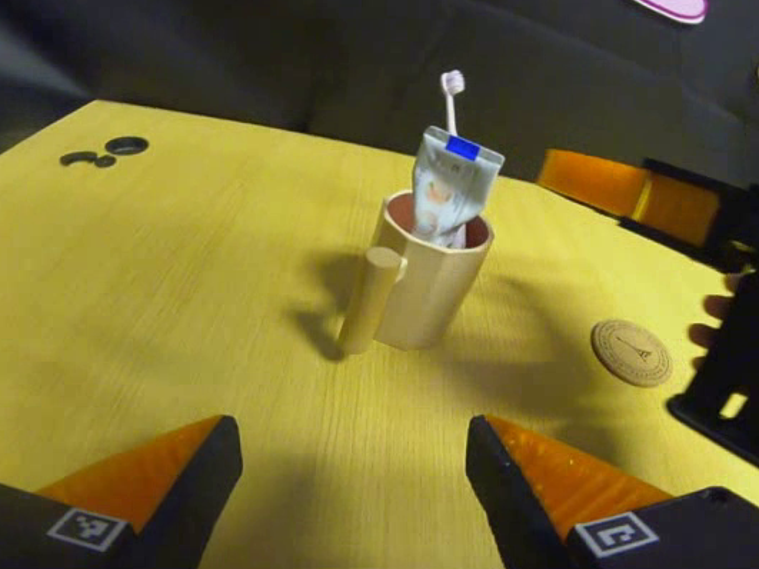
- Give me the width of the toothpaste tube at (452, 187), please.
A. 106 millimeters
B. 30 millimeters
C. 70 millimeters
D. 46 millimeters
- D. 46 millimeters
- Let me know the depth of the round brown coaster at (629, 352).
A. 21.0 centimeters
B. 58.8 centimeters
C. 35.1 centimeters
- C. 35.1 centimeters
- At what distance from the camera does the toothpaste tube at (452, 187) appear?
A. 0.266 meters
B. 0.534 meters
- A. 0.266 meters
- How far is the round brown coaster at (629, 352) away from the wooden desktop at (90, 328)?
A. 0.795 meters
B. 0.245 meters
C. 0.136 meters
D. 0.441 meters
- D. 0.441 meters
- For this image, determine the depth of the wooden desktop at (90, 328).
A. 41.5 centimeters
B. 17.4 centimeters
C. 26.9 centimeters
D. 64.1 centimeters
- C. 26.9 centimeters
